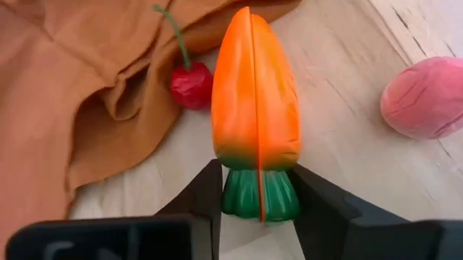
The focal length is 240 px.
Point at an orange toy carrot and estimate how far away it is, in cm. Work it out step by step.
Position in the image: (256, 134)
Edges: (256, 15), (256, 217)
Size in pixels = 217 - 15 = 202 px
Actual size: about 7.4 cm
Distance from the camera = focal length * actual size / size in pixels = 240 * 7.4 / 202 = 8.8 cm
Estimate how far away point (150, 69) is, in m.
0.125
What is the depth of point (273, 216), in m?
0.079
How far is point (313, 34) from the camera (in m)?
0.125
